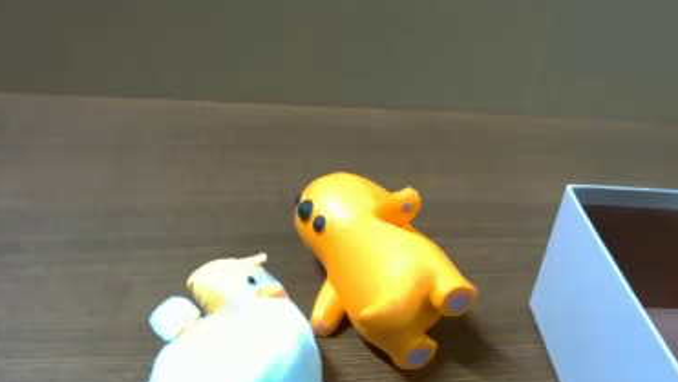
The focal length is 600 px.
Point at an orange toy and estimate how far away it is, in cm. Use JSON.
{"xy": [393, 286], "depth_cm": 30.6}
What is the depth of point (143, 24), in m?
0.540
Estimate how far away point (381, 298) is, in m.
0.306
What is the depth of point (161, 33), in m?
0.547
